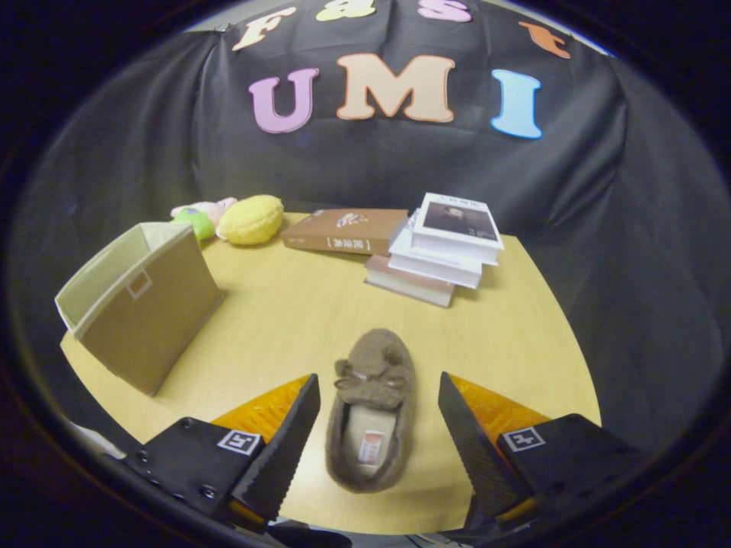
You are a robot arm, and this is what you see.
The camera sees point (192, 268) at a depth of 34 cm.
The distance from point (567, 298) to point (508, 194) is 55 cm.
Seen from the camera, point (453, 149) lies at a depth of 66 cm.
